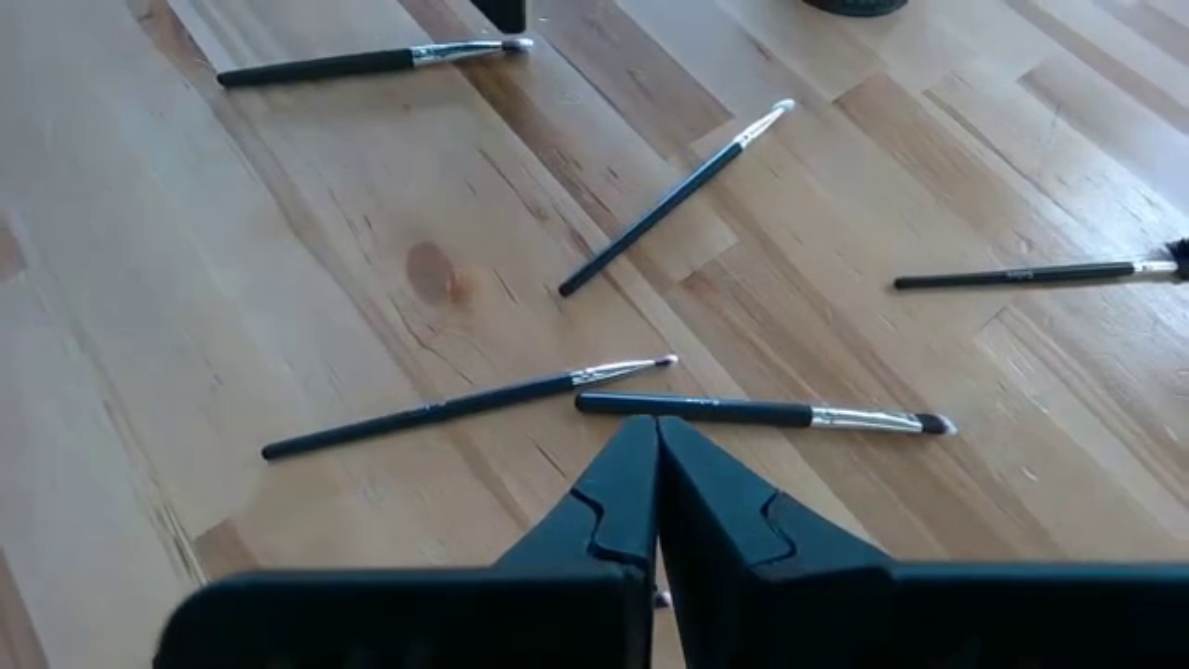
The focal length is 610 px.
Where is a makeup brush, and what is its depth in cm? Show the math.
Pixel: (398, 58)
Edge pixels: (218, 80), (532, 44)
Size in pixels = √((532 - 218)² + (80 - 44)²) = 316 px
True size ≈ 13.8 cm
Depth = focal length × true size / size in pixels = 610 × 13.8 / 316 = 26.6 cm
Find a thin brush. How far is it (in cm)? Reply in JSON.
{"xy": [485, 400], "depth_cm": 21.0}
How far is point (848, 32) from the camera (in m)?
0.303
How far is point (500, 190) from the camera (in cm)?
24.8
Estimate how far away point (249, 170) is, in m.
0.243
